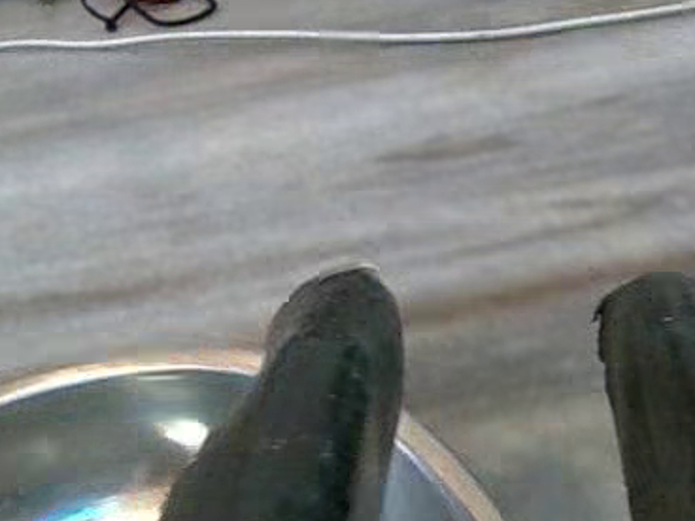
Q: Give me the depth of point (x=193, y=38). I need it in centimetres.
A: roughly 34 centimetres
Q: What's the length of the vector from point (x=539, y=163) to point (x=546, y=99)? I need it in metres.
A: roughly 0.04 metres
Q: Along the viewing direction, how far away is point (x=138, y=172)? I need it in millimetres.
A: roughly 255 millimetres
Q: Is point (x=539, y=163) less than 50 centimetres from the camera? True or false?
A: true
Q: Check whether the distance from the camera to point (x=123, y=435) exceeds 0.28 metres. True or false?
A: false
